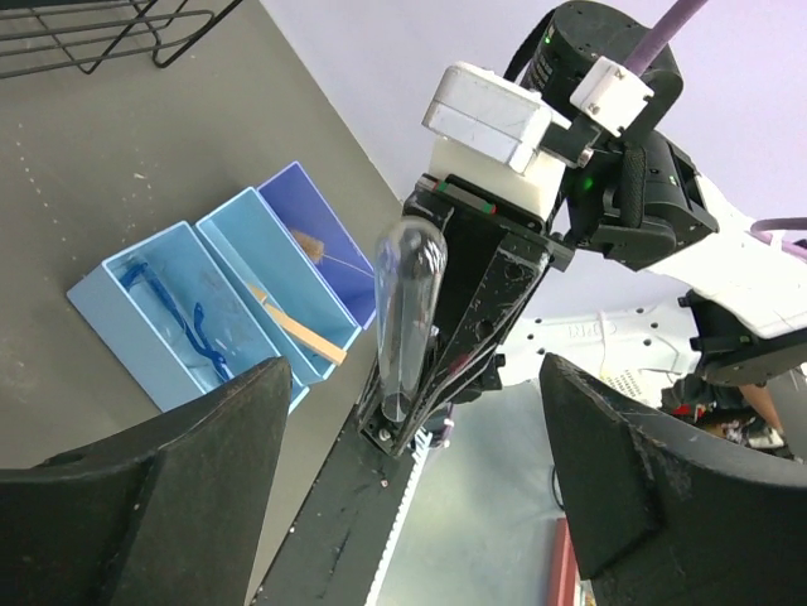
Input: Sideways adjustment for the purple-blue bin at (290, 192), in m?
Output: 0.126 left
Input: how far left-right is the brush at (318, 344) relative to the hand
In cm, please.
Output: 8.4 left
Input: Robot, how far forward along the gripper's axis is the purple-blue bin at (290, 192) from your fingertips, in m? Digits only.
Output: 0.327
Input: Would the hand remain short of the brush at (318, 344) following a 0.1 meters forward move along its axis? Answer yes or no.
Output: yes
